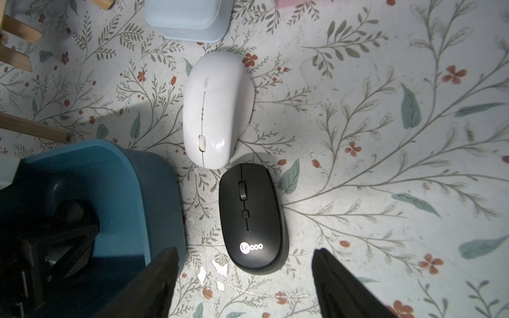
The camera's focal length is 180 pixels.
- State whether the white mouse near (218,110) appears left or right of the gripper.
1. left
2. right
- 1.
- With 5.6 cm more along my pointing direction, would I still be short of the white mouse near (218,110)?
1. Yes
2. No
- 1.
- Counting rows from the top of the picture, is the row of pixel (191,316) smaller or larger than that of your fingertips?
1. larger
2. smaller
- 1.
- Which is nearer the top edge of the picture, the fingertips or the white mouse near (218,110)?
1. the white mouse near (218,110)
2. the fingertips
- 1.
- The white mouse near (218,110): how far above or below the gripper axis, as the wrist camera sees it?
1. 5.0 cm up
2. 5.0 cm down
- 1.
